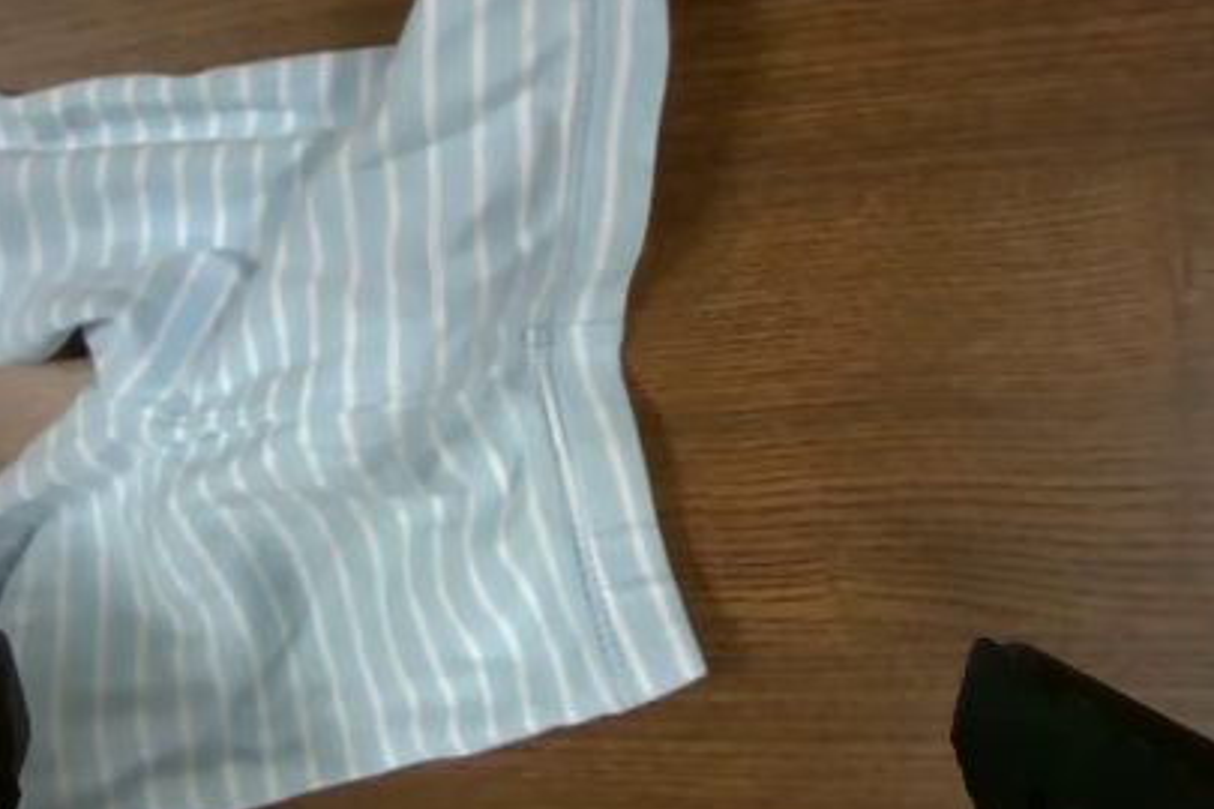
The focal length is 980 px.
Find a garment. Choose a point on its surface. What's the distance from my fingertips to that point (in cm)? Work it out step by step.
Where the fingertips would meet: at (510, 683), depth ≈ 9.5 cm
Garment: at (313, 564), depth ≈ 24.5 cm
Forward = object depth - fingertip depth = 24.5 - 9.5 = 15.0 cm
Right of the fingertips ≈ -5.0 cm
Down from the fingertips ≈ 2.5 cm
Straight-line distance = √(forward² + right² + down²) = √(15.0² + (-5.0)² + 2.5²) = 16.0 cm
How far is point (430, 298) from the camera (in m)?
0.227
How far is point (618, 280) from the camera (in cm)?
22.8
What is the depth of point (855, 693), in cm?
22.0
